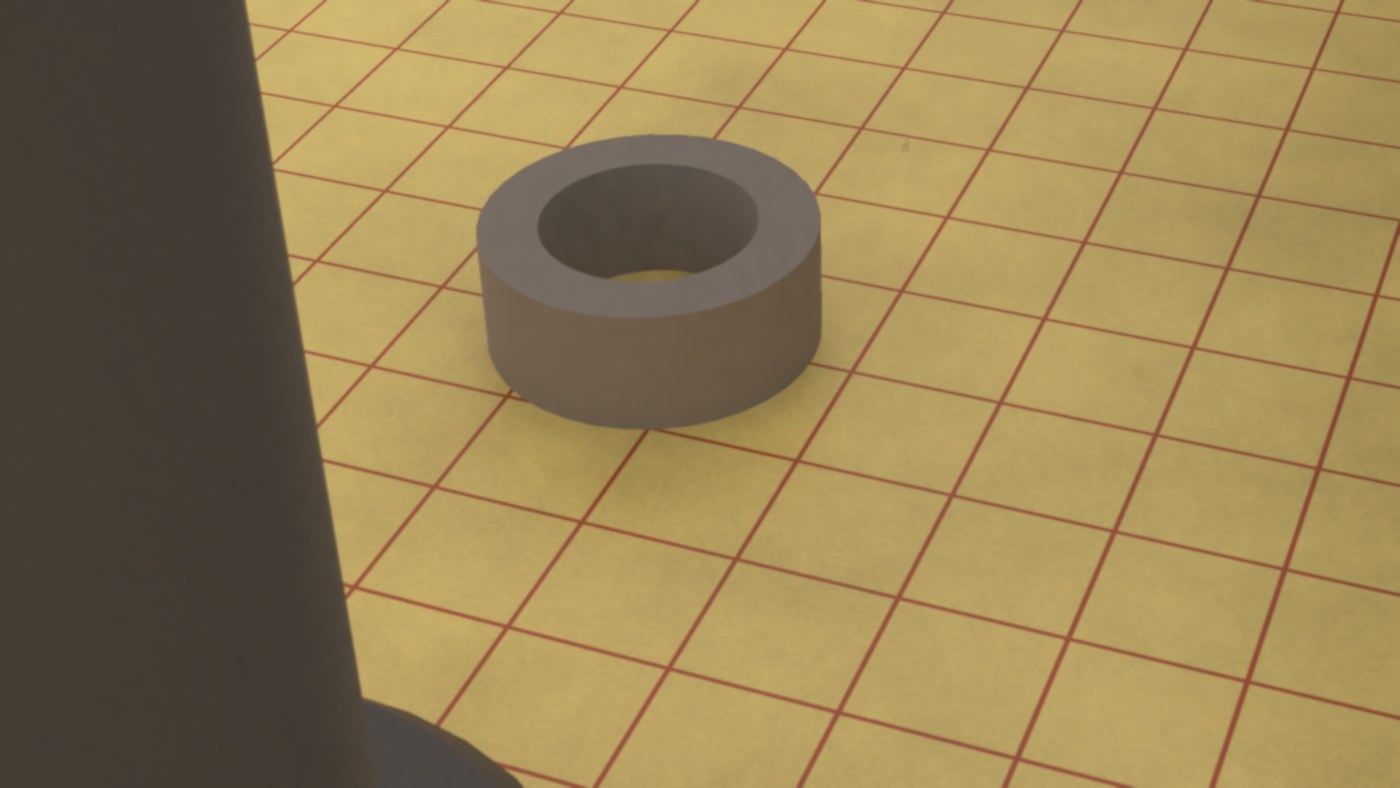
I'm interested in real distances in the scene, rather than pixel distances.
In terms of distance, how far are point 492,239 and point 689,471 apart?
0.045 meters

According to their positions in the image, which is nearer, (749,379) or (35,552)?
(35,552)

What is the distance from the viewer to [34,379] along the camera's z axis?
146 millimetres

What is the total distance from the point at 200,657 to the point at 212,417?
18 millimetres

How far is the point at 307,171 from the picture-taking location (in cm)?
39.3

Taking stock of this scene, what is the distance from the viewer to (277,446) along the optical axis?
16.8 centimetres

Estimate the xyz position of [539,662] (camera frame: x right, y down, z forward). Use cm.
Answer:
(-2.0, 3.3, 29.4)

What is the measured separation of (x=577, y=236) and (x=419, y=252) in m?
0.030

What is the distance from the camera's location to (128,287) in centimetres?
14.8

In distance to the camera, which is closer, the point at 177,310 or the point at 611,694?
the point at 177,310

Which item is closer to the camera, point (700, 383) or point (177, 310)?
point (177, 310)

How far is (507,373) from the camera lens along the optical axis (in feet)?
1.115

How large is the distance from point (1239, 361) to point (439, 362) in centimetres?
11.6

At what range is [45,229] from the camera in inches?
5.57

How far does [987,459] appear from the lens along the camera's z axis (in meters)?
0.323

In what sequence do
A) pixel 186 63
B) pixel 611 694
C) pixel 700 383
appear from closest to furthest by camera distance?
pixel 186 63
pixel 611 694
pixel 700 383

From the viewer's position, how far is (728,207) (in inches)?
13.86

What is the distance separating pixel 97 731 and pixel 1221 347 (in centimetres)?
21.6

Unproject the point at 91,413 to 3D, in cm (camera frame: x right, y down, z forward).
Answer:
(-3.9, 0.1, 15.0)

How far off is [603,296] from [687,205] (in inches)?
1.45

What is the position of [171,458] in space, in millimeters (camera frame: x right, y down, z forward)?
(-35, 4, 157)

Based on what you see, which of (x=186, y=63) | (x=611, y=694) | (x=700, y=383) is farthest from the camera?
(x=700, y=383)

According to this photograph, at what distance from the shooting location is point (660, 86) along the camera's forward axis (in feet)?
1.351
